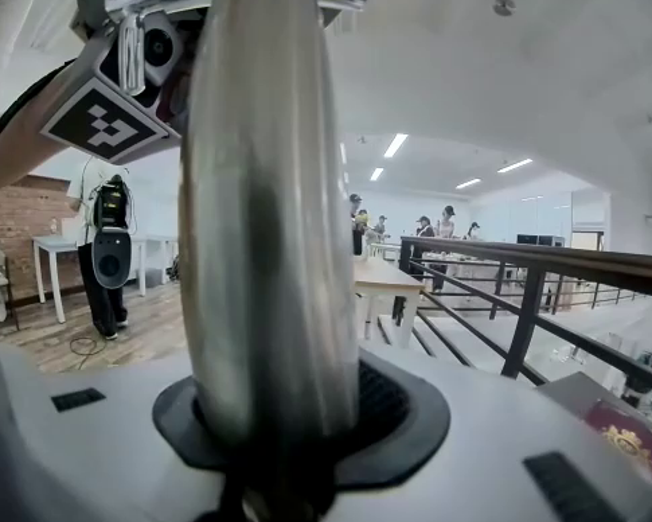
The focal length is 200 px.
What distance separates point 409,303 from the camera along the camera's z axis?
112.5 centimetres

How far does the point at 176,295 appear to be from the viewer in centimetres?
247.3

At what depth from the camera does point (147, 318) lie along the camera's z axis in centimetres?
169.5

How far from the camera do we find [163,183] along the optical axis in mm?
2786

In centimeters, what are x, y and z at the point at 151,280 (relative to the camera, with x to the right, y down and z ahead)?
(-282.4, 38.7, 262.7)

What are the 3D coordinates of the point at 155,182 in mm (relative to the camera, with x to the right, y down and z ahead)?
(-2923, -1308, 2613)

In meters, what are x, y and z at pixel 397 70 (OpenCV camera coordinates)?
(0.885, -2.134, 1.708)

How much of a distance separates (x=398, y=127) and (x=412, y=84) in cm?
58.1

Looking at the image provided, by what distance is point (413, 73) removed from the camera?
1704 mm

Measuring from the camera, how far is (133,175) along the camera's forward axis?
7.112 feet

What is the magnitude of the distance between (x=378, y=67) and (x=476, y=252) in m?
2.289

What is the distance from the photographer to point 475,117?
5.961ft

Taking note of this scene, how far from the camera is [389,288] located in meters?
1.110

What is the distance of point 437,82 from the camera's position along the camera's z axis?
67.67 inches
